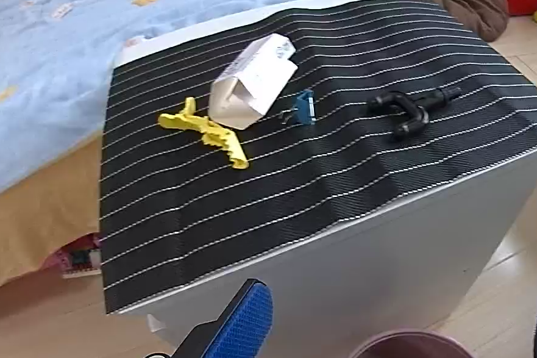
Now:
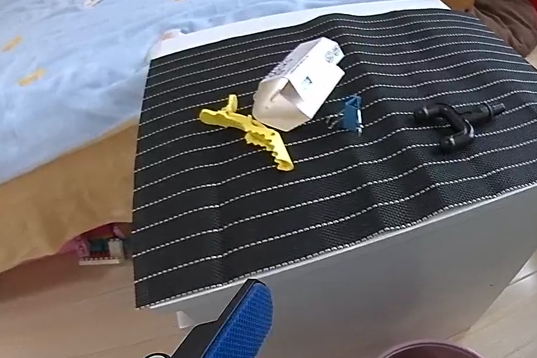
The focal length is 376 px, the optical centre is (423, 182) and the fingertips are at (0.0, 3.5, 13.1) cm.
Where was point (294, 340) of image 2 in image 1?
[277, 337]
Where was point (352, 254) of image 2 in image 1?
[307, 247]
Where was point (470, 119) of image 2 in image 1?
[424, 105]
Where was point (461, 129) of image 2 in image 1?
[414, 116]
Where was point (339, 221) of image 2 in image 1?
[294, 216]
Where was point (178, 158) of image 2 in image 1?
[141, 164]
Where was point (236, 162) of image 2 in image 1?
[194, 163]
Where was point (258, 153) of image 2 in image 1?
[215, 154]
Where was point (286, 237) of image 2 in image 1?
[243, 235]
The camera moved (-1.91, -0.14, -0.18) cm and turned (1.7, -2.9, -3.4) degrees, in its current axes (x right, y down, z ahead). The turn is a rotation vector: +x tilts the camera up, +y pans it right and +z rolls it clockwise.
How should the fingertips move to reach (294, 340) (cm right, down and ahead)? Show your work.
In image 1: (277, 337)
Lens distortion: too large to triangulate
Depth by eye ≈ 32.5 cm
Right of the camera ≈ -12.4 cm
Down from the camera ≈ 15.2 cm
Offset = (right, down, depth) - fingertips = (-12.4, 15.2, 32.5) - (0.0, 3.5, 13.1) = (-12.4, 11.7, 19.4) cm
Would the fingertips close on that exact spot? no
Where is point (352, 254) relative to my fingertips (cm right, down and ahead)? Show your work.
In image 1: (307, 247)
Lens distortion: too large to triangulate
Depth by eye ≈ 23.8 cm
Right of the camera = (x - centre x) · depth / focal length = (352 - 423) · 23.8 / 376 = -4.5 cm
Down from the camera = (y - centre y) · depth / focal length = (254 - 182) · 23.8 / 376 = 4.6 cm
Offset = (right, down, depth) - fingertips = (-4.5, 4.6, 23.8) - (0.0, 3.5, 13.1) = (-4.5, 1.1, 10.7) cm
Would the fingertips close on that exact spot? no
